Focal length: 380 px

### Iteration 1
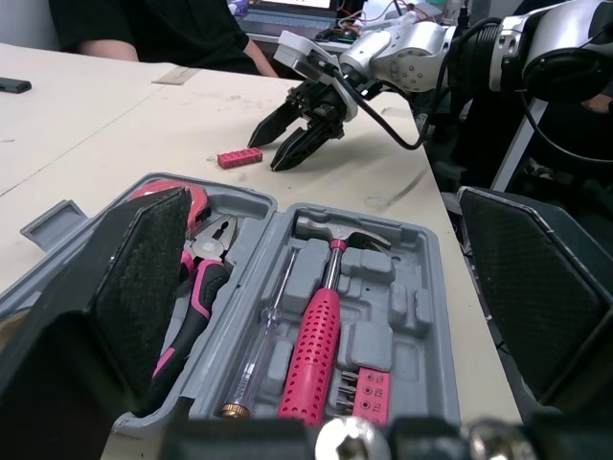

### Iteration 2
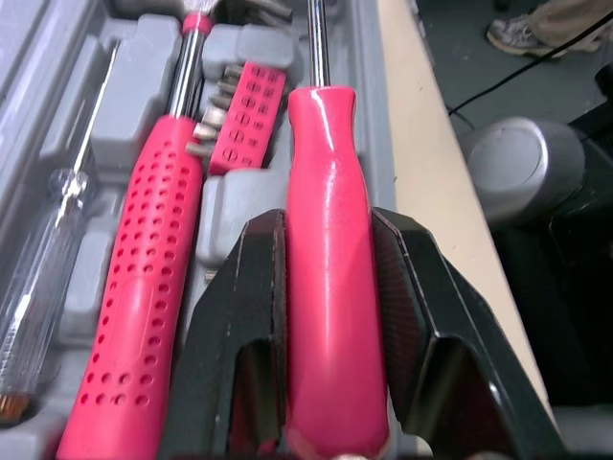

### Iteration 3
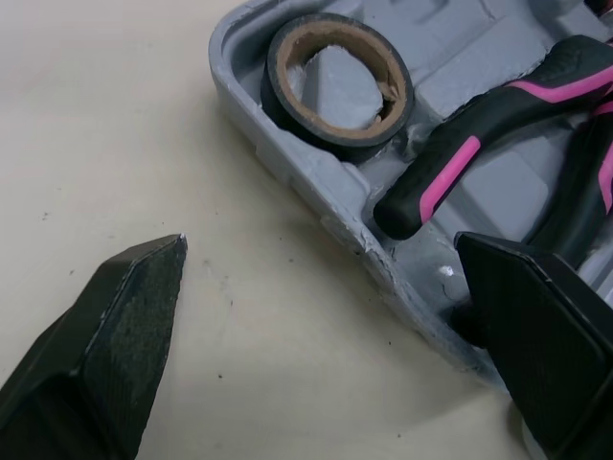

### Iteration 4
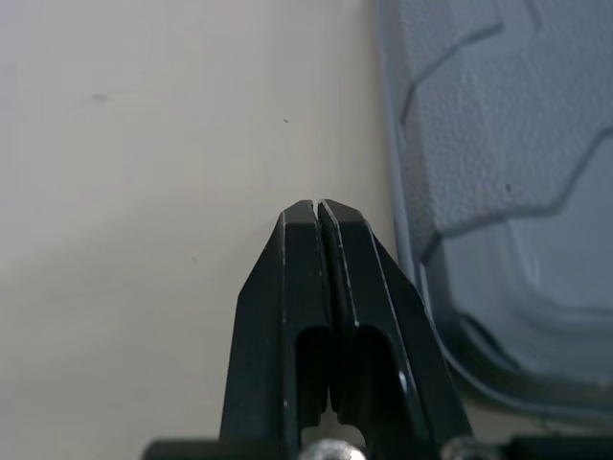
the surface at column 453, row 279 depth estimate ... 6.6 cm
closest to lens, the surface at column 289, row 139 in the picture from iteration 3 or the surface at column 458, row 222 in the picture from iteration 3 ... the surface at column 289, row 139 in the picture from iteration 3
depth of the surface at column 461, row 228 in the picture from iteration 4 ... 6.8 cm
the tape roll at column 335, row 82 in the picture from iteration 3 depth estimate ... 10.9 cm
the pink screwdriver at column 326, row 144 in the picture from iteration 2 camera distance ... 9.7 cm
